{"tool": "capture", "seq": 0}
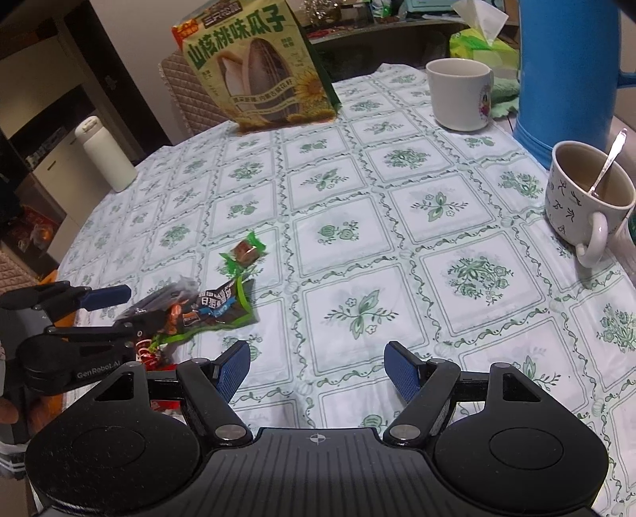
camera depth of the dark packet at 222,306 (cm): 23.7
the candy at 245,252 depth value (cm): 27.6
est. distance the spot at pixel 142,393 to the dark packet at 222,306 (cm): 17.5
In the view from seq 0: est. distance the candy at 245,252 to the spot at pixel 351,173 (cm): 14.9
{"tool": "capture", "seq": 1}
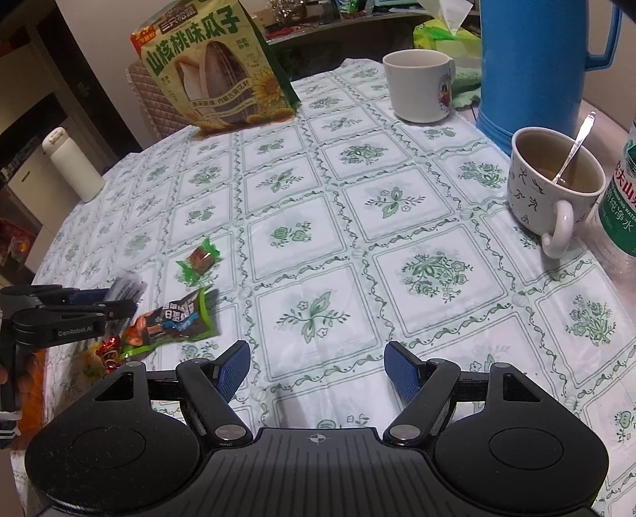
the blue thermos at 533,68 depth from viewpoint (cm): 17.2
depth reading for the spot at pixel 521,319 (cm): 17.3
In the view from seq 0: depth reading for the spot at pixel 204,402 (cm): 6.8
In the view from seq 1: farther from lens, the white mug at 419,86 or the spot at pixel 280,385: white mug at 419,86
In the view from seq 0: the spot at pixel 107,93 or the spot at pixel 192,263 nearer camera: spot at pixel 192,263
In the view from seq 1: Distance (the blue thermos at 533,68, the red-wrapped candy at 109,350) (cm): 49.6
